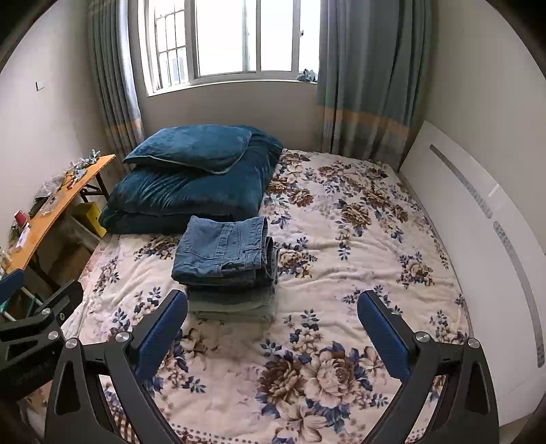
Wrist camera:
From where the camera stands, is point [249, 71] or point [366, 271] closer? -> It's point [366, 271].
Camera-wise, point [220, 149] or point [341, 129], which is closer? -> Closer: point [220, 149]
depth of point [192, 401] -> 43.1 cm.
